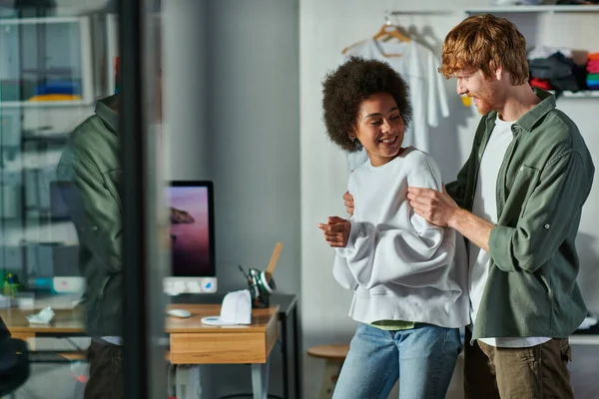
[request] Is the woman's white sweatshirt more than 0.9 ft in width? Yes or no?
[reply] yes
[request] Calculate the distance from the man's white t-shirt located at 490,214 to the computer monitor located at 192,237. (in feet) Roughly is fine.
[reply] They're about 6 ft apart.
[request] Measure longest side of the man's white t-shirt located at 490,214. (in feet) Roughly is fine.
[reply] I'd say 2 ft.
